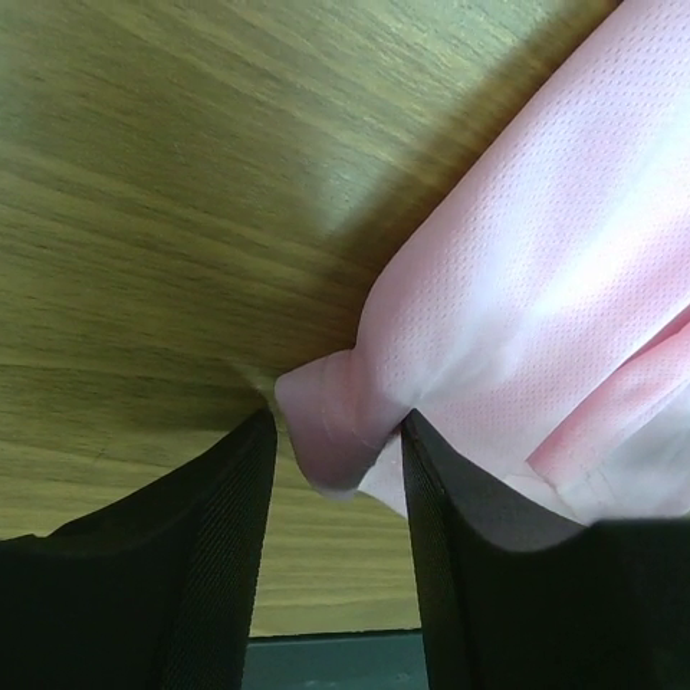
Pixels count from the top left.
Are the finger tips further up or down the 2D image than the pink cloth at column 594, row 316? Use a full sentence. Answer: In the 2D image, the finger tips appear further down.
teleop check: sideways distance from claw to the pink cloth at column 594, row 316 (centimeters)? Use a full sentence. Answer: Seen from the wrist camera, the pink cloth at column 594, row 316 is offset from the fingertips by 7.1 centimeters to the right.
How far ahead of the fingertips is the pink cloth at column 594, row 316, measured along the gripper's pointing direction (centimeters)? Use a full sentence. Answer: Along the gripper's pointing direction, the pink cloth at column 594, row 316 lies ahead of the fingertips by 2.4 centimeters.
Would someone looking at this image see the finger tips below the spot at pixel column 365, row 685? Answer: No.
